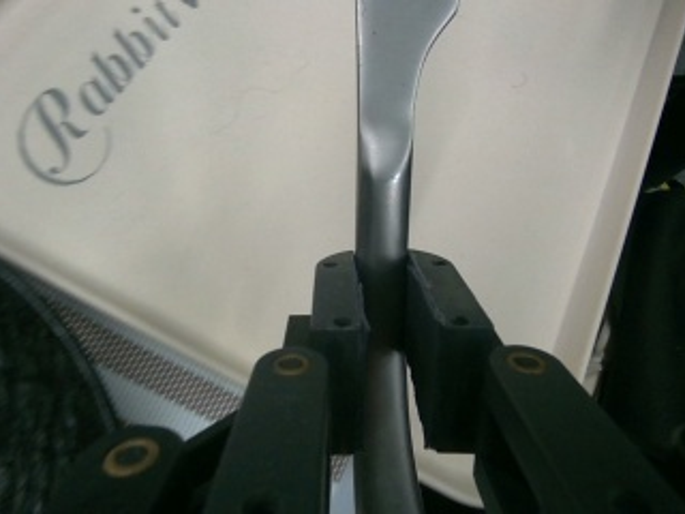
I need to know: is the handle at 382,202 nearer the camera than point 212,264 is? Yes
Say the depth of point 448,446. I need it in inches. It's roughly 3.1 in from the lens.
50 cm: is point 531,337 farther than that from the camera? No
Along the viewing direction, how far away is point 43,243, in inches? Maybe 6.0 in.
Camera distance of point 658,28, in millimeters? Estimated at 262 mm.
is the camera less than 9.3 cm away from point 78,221 No
